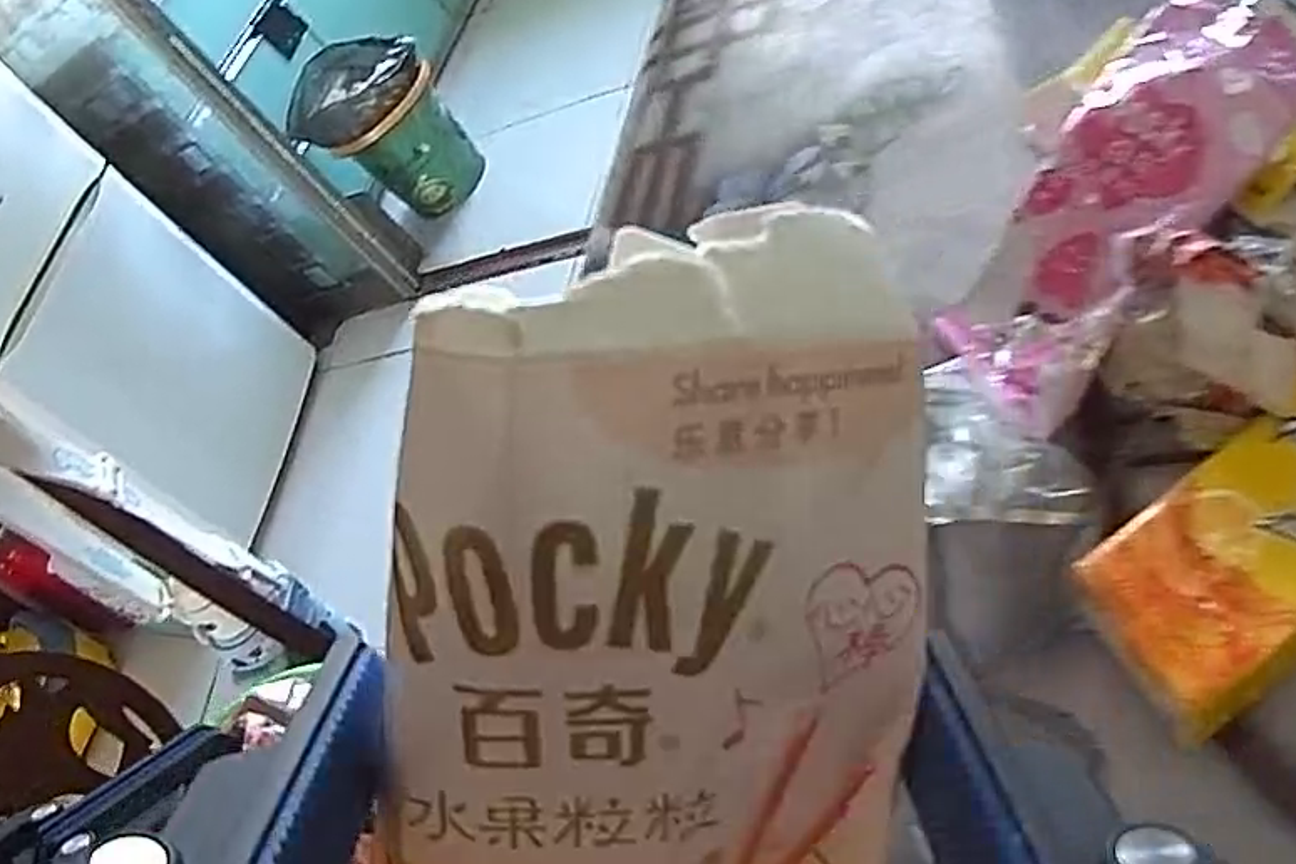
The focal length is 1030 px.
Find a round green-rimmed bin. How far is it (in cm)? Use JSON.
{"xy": [365, 102], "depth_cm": 191.6}
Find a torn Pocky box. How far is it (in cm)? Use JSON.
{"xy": [653, 556], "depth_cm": 9.6}
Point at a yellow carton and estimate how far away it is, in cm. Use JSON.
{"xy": [1213, 595], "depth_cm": 23.7}
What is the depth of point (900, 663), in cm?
10.0
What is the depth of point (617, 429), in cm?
9.6
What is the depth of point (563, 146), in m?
2.018
